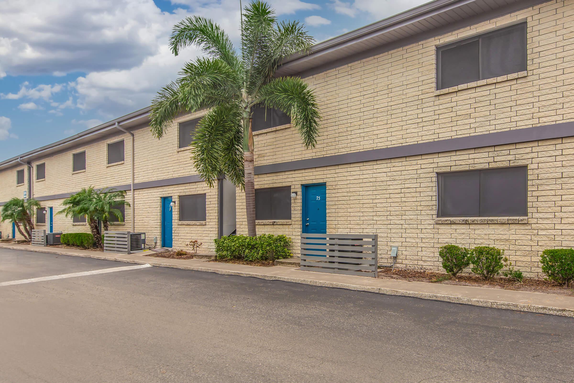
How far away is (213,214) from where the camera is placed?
1662cm

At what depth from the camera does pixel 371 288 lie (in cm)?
850

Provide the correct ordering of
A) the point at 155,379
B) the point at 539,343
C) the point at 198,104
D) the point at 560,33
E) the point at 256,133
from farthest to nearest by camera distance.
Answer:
the point at 256,133
the point at 198,104
the point at 560,33
the point at 539,343
the point at 155,379

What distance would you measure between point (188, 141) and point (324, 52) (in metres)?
7.84

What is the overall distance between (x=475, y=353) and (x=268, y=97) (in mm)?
9595

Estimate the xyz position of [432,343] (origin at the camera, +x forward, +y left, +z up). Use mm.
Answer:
(5180, -1800, -1880)

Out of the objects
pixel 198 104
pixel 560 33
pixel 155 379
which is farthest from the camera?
pixel 198 104

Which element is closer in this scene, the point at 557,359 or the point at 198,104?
the point at 557,359

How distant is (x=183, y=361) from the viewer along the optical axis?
15.4 feet

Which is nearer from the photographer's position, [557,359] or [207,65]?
[557,359]

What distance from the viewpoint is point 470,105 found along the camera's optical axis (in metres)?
9.99

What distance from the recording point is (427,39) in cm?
1087

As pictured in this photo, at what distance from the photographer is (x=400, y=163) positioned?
1116 centimetres

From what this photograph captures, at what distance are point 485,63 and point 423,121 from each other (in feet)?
6.27

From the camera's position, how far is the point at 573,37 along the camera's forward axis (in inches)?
342

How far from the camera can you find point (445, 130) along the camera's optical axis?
10391 mm

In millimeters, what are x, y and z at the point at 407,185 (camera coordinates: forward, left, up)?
(10992, -3174, 166)

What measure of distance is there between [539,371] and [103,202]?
19042 mm

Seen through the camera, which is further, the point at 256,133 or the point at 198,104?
the point at 256,133

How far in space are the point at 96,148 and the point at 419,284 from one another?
20.3m

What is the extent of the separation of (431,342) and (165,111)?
406 inches

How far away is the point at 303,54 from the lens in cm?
1304

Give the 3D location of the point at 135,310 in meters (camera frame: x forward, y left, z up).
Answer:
(7.29, 2.64, -2.08)
